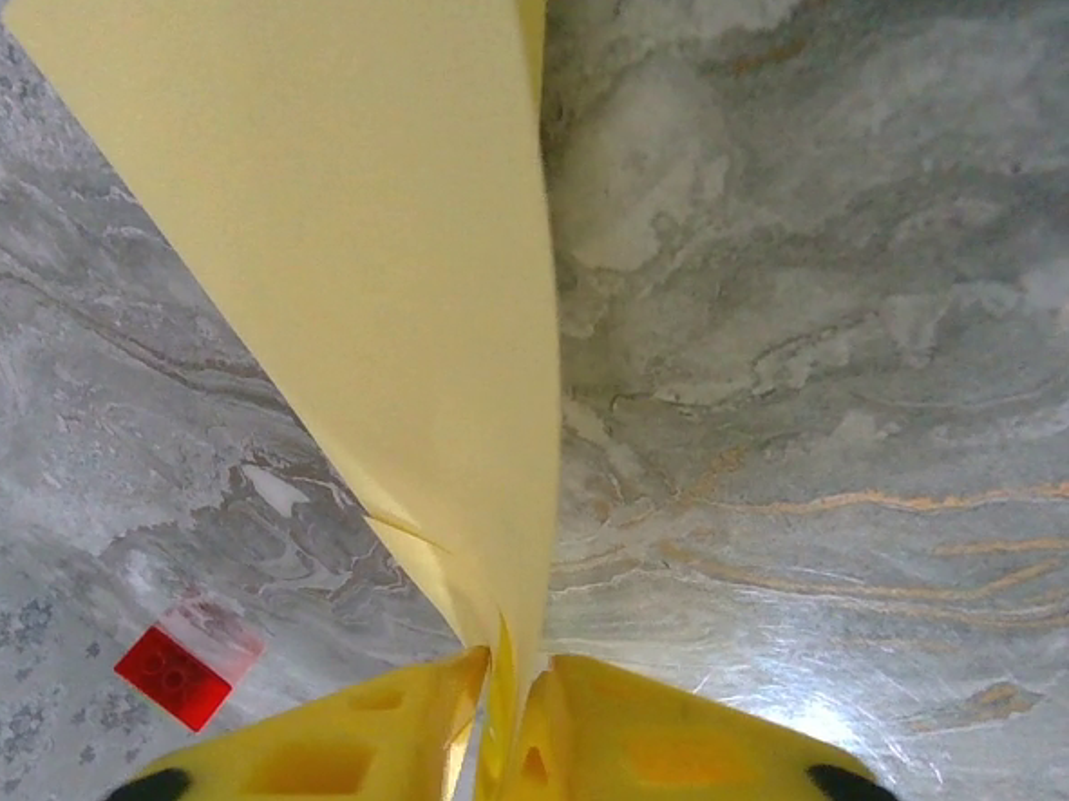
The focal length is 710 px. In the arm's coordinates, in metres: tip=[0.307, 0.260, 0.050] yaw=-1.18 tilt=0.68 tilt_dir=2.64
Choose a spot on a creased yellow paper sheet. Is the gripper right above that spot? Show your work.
Creased yellow paper sheet: at (328, 149)
Where the gripper would land: (613, 508)
Gap right in the image ≈ -0.042 m
Gap up in the image ≈ 0.052 m
Image right, in the arm's axes = (cos(yaw), sin(yaw)) = (cos(-1.18), sin(-1.18)) = (0.381, -0.925)
Image up, in the arm's axes = (-sin(yaw), cos(yaw)) = (0.925, 0.381)
Move = gap right · image right + gap up · image up = -0.042 · (0.381, -0.925) + 0.052 · (0.925, 0.381) = (0.032, 0.059) m
Goal = tip + move = (0.307, 0.260) + (0.032, 0.059) = (0.339, 0.319) m
Length of the move = √(0.032² + 0.059²) = 0.067 m
Lined up (within 0.02 m)? 0.067 ≥ 0.02, so no
